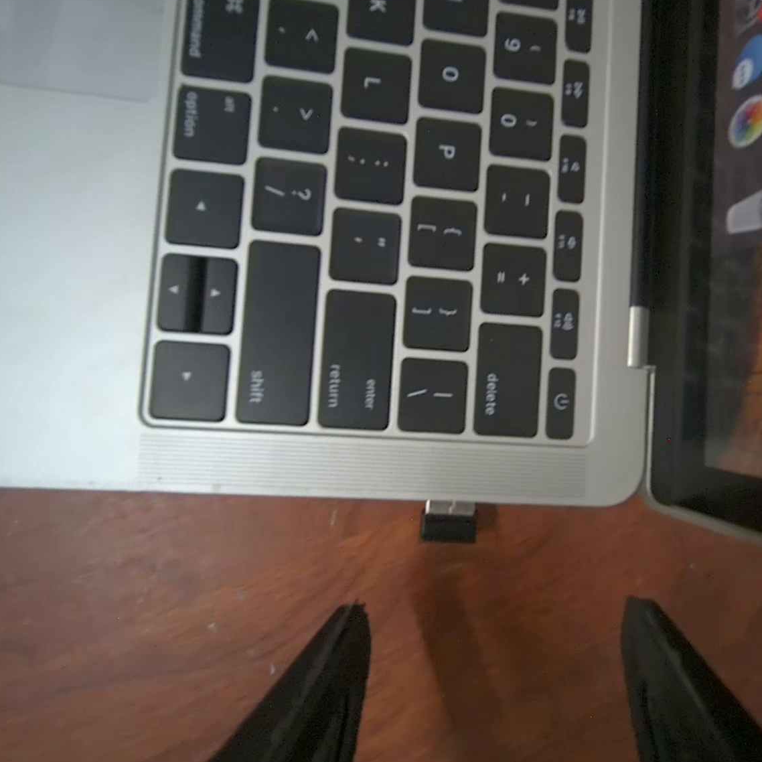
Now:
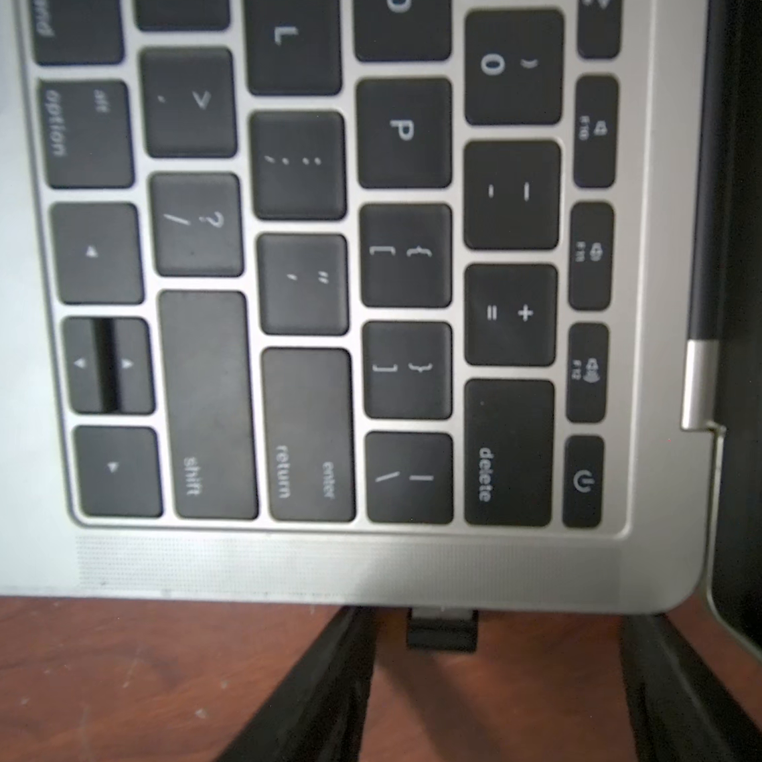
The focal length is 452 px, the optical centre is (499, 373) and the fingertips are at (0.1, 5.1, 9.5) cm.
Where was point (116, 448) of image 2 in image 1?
[192, 361]
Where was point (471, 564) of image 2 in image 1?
[476, 465]
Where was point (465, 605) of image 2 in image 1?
[470, 499]
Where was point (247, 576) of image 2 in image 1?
[292, 473]
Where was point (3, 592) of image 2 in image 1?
[59, 486]
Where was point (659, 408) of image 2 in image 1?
[612, 351]
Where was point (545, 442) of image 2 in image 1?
[535, 372]
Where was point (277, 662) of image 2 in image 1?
[294, 572]
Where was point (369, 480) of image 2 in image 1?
[402, 395]
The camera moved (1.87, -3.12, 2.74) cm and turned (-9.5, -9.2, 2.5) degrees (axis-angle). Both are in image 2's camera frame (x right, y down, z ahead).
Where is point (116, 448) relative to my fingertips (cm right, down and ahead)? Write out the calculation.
In image 1: (192, 361)
Lens distortion: small
With the camera's turn undone = (192, 361) rotated by (9.5, 9.2, -2.5) degrees = (283, 300)
Shift in x = 283 - 116 = 167 px
Pixels from centre = 283 - 499 = -216 px
Depth = (focal length * move right - pixels from centre * move ahead) / shift = (452 * 1.87 - (-216) * 2.74) / 167 = (845.24 - (-591.84)) / 167 = 1437.08 / 167 = 8.6 cm
Right of the camera = (x - centre x) * depth / focal length = (116 - 499) * 8.6 / 452 = -7.3 cm
Down from the camera = (y - centre y) * depth / focal length = (448 - 373) * 8.6 / 452 = 1.4 cm
Offset = (right, down, depth) - fingertips = (-7.3, 1.4, 8.6) - (0.1, 5.1, 9.5) = (-7.4, -3.7, -0.9) cm
Between the fingers? no
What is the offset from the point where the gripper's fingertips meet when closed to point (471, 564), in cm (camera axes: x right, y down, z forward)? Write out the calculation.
In image 1: (476, 465)
Lens distortion: small
With the camera's turn undone = (476, 465) rotated by (9.5, 9.2, -2.5) degrees = (551, 388)
Shift in y = 388 - 564 = -176 px
Pixels from centre = 388 - 373 = 15 px
Depth = (focal length * move down - pixels from centre * move ahead) / shift = (452 * (-3.12) - 15 * 2.74) / (-176) = (-1410.24 - 41.1) / (-176) = -1451.34 / (-176) = 8.2 cm
Right of the camera ~ -0.5 cm
Down from the camera ~ 3.2 cm
Offset = (right, down, depth) - fingertips = (-0.5, 3.2, 8.2) - (0.1, 5.1, 9.5) = (-0.6, -1.9, -1.3) cm
Between the fingers? no
